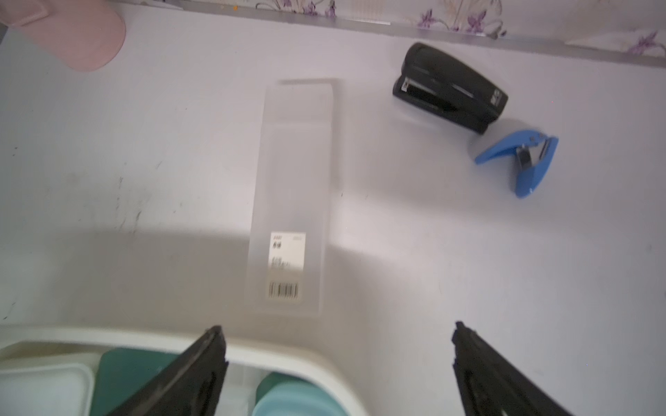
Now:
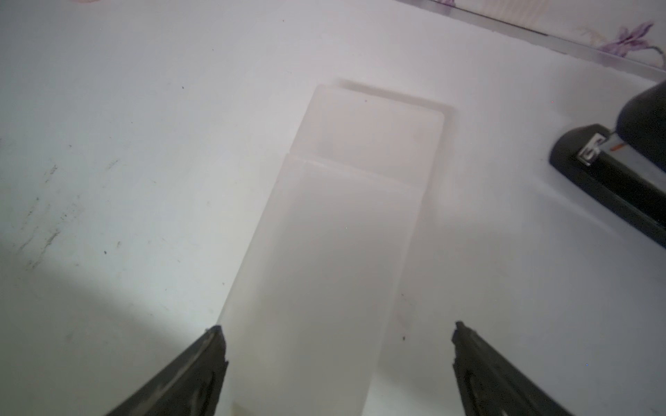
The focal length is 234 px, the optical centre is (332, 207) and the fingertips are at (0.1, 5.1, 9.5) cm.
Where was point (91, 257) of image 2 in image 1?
[166, 216]
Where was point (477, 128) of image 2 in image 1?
[355, 86]
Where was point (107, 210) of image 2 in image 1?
[166, 190]
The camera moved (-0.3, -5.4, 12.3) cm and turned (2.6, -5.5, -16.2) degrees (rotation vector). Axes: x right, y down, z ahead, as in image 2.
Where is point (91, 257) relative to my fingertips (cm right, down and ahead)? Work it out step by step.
Same point in image 1: (166, 216)
Lens distortion: small
Corrected for the turn = (166, 216) rotated by (-2.6, 5.5, 16.2) degrees = (200, 185)
Shift in x = 200 − 91 = 109 px
Pixels from centre = 200 − 332 = -132 px
Depth = (focal length × move right − pixels from centre × move ahead) ÷ shift = (234 × (-0.3) − (-132) × 12.3) ÷ 109 = (-70.2 − (-1623.6)) ÷ 109 = 1553.4 ÷ 109 = 14.3 cm
Right of the camera ≈ -14.9 cm
Down from the camera ≈ 2.8 cm
Offset = (right, down, depth) − fingertips = (-14.9, 2.8, 14.3) − (0.1, 5.1, 9.5) = (-15.0, -2.3, 4.8) cm
Would the fingertips close on that exact spot? no
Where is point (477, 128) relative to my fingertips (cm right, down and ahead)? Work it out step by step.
Same point in image 1: (355, 86)
Lens distortion: small
Corrected for the turn = (355, 86) rotated by (-2.6, 5.5, 16.2) degrees = (409, 111)
Shift in x = 409 − 477 = -68 px
Pixels from centre = 409 − 332 = 77 px
Depth = (focal length × move right − pixels from centre × move ahead) ÷ shift = (234 × (-0.3) − 77 × 12.3) ÷ (-68) = (-70.2 − 947.1) ÷ (-68) = -1017.3 ÷ (-68) = 15.0 cm
Right of the camera ≈ 9.3 cm
Down from the camera ≈ -4.7 cm
Offset = (right, down, depth) − fingertips = (9.3, -4.7, 15.0) − (0.1, 5.1, 9.5) = (9.2, -9.8, 5.5) cm
Would the fingertips close on that exact spot? no
